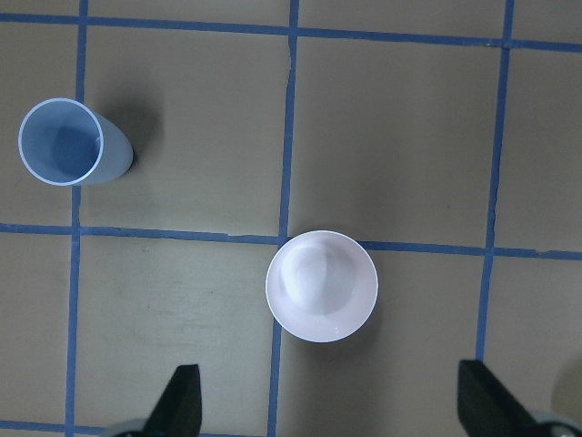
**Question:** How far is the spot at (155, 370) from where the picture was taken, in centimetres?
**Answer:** ~49.9 centimetres.

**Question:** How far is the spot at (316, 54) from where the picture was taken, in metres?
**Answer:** ~0.483 metres.

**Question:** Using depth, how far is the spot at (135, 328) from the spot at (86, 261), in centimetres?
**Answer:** ~9.7 centimetres.

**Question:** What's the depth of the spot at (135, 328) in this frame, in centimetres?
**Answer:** ~49.7 centimetres.

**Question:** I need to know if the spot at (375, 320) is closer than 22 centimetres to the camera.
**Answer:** No.

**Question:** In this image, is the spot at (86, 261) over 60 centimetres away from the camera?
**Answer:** No.

